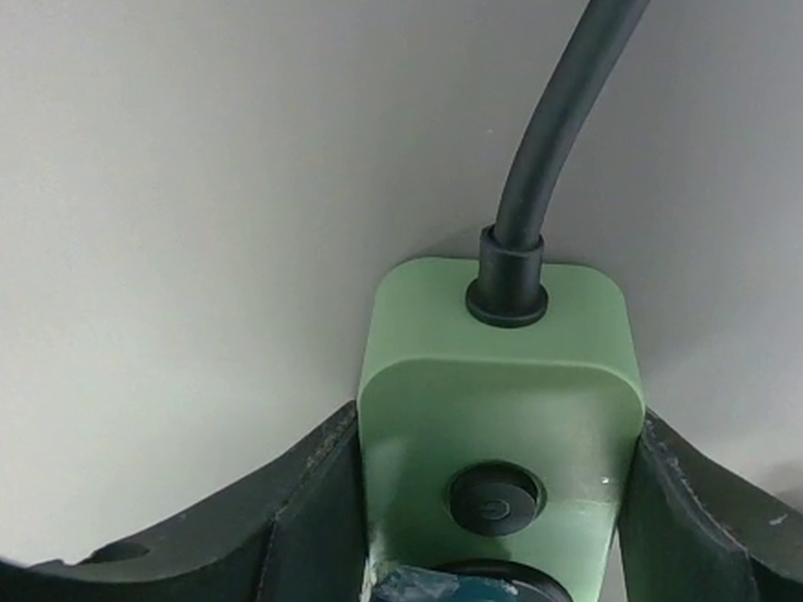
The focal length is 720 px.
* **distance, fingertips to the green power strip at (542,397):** 44 millimeters
